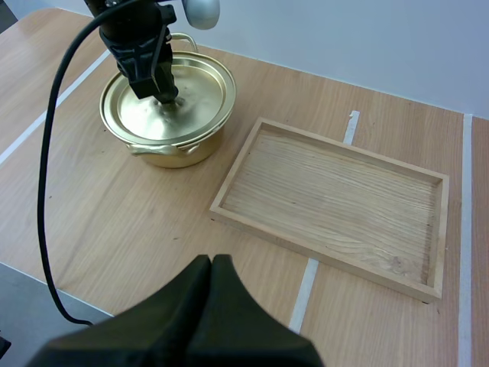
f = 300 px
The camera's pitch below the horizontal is 59 deg.
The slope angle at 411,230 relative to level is 0 deg.
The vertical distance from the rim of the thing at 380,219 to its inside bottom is 1.6 centimetres.
